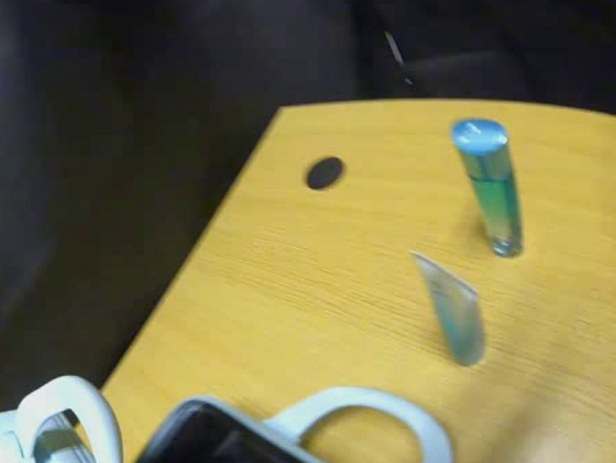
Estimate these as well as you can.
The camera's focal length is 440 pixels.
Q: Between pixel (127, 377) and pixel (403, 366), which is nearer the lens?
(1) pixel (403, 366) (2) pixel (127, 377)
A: (1) pixel (403, 366)
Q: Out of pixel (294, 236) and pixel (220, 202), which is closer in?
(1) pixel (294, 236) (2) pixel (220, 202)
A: (1) pixel (294, 236)
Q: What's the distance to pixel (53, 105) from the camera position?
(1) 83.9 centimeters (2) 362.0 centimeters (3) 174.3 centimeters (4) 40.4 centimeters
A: (4) 40.4 centimeters
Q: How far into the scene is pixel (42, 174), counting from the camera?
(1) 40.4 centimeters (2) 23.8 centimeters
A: (1) 40.4 centimeters
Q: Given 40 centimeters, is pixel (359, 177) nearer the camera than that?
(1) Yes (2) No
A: (2) No
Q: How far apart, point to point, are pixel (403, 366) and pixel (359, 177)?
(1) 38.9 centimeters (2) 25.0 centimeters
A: (2) 25.0 centimeters
